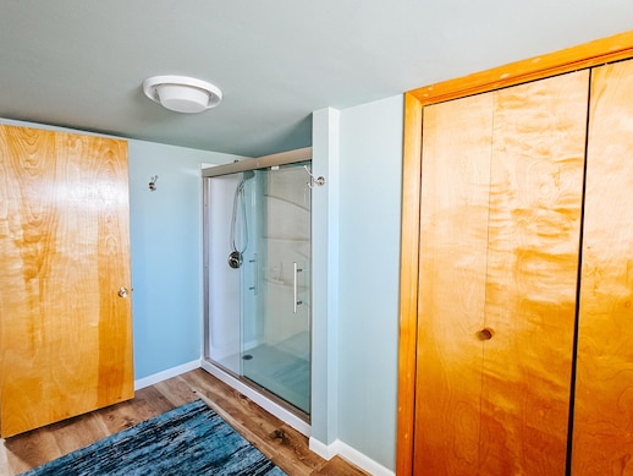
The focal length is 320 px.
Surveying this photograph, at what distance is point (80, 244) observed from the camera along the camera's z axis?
7.29 feet

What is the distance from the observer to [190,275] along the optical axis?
306cm

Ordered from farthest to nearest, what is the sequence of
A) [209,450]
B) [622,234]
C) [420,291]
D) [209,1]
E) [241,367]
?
[241,367], [209,450], [420,291], [622,234], [209,1]

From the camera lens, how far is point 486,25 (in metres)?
1.09

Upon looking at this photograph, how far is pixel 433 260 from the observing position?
166 cm

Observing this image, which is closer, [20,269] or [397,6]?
[397,6]

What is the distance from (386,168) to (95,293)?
2.25 meters

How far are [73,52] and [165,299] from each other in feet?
7.23

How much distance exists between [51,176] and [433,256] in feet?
8.20

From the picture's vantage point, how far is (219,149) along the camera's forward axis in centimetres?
304

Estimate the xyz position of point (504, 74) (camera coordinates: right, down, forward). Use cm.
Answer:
(80, -70, 139)

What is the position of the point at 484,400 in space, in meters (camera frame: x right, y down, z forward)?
(0.79, 0.76, 1.55)

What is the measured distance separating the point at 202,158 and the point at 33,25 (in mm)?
2055

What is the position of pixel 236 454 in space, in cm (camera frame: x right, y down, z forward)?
(-51, 136, 200)

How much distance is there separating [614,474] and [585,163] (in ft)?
3.92

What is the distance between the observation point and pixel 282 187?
8.89 ft

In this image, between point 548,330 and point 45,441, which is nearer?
point 548,330

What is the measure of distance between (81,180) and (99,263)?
0.62 meters

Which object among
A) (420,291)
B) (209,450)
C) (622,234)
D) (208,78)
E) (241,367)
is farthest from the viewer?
(241,367)

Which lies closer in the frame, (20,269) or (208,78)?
(208,78)

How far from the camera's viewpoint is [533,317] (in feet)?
4.62

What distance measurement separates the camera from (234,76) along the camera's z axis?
143 cm

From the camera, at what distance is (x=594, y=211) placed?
1265 mm
